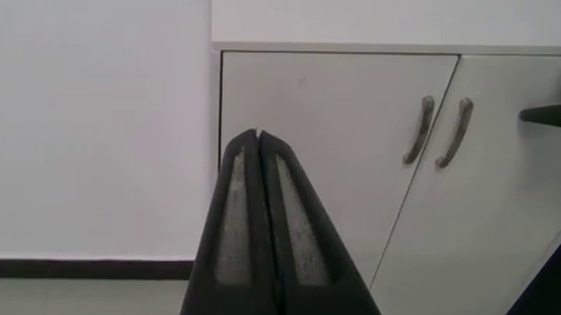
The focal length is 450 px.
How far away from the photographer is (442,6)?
55.5 cm

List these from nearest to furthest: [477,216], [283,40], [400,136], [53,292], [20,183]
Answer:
[283,40], [400,136], [477,216], [20,183], [53,292]

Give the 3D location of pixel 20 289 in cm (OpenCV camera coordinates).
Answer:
(-62.8, 31.9, 101.0)

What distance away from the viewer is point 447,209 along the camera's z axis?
2.064ft

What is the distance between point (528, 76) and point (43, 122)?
736mm

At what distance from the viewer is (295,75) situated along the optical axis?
465 millimetres

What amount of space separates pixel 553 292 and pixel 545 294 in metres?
0.025

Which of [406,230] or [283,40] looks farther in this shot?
[406,230]

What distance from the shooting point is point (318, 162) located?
54.9 cm

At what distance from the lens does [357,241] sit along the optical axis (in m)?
0.659

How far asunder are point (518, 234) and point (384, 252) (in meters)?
0.183

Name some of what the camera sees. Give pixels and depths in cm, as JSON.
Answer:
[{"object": "cabinet", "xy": [387, 7], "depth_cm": 53.4}]

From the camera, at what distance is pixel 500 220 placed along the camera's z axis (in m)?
0.653

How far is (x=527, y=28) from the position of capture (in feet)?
1.704

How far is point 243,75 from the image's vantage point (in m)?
0.455

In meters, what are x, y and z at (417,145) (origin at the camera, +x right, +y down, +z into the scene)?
(0.155, -0.013, 0.544)

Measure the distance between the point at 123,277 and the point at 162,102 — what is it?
0.509m

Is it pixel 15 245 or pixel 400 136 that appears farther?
pixel 15 245
